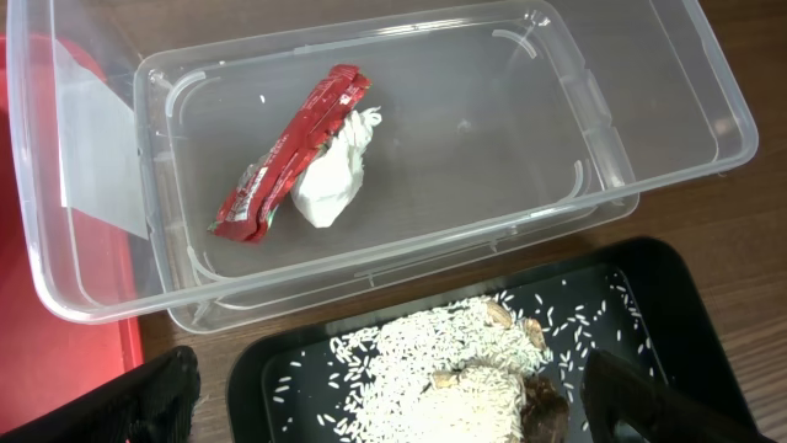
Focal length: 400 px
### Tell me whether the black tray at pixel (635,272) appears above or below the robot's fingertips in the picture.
Above.

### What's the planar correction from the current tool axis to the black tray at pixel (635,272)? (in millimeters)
161 right, 69 down

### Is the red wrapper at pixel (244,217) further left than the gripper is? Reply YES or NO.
YES.

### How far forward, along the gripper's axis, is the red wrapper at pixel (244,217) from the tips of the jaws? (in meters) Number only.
0.118

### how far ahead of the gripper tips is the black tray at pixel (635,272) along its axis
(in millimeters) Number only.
154

